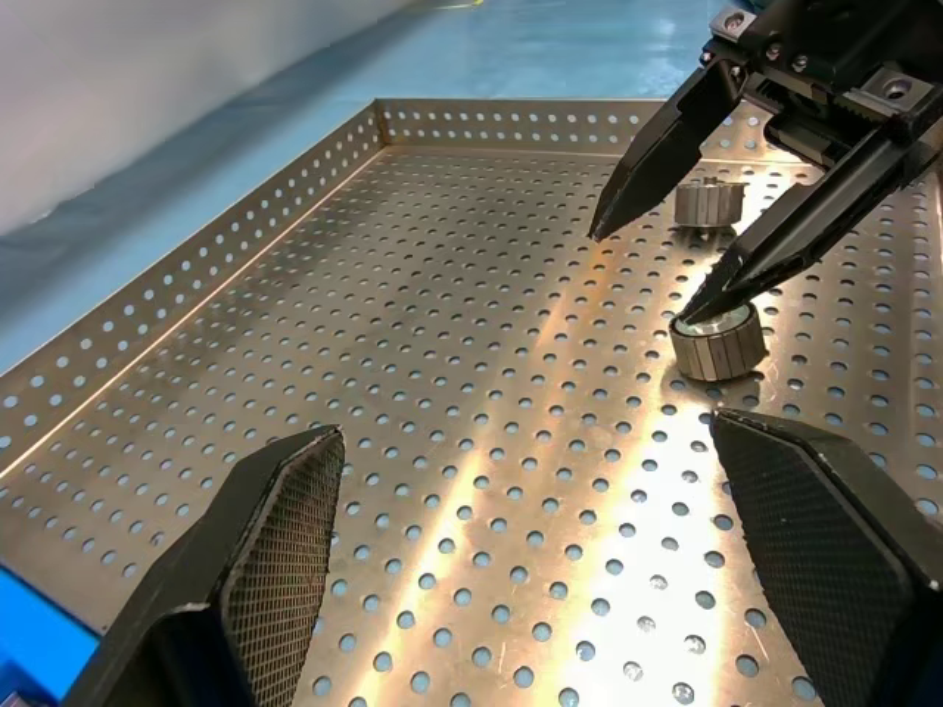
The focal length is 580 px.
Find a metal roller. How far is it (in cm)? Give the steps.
Pixel: (722, 346)
Endpoints: (676, 354), (763, 336)
Apparent size = sqrt((763 - 676)^2 + (354 - 336)^2) = 89 px
True size ≈ 3.5 cm
Depth = focal length * true size / apparent size = 580 * 3.5 / 89 = 22.8 cm
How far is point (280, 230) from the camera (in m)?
0.422
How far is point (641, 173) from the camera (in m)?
0.251
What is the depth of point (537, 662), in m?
0.186
